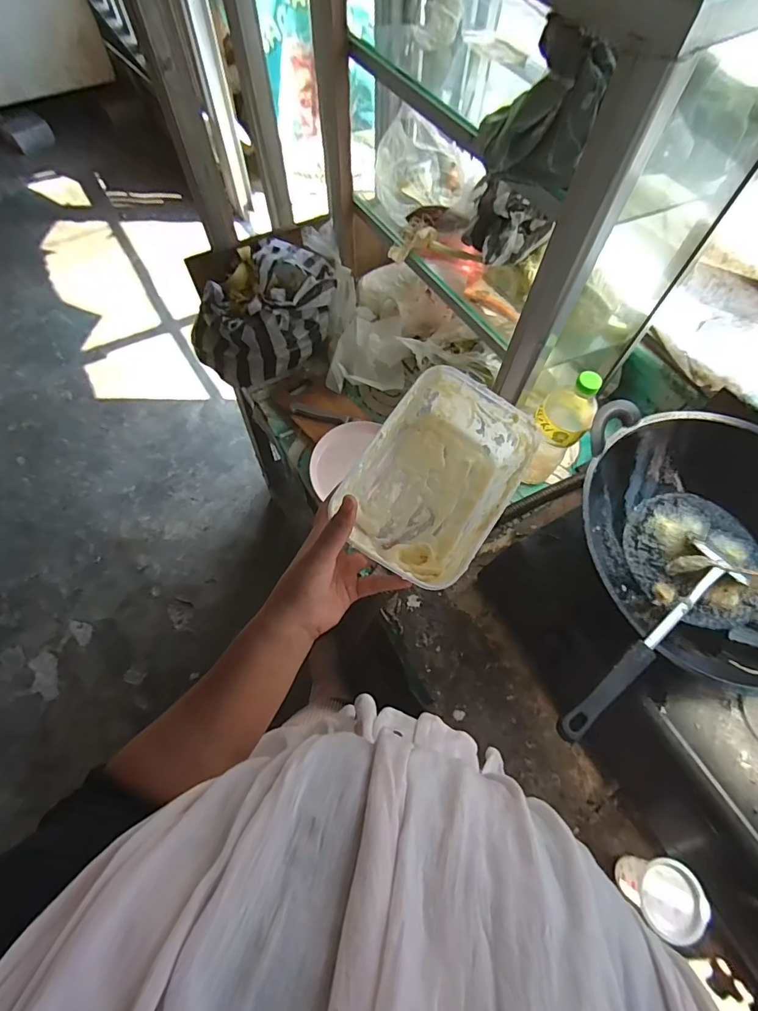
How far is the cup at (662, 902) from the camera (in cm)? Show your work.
Edges: (625, 855), (697, 944)
Real span ≈ 13.2 cm
Span in pixels = √((697 − 625)² + (944 − 855)²) = 114 px
Focal length ≈ 450 px
Depth = focal length × real span ÷ span in pixels = 450 × 13.2 ÷ 114 = 52.1 cm
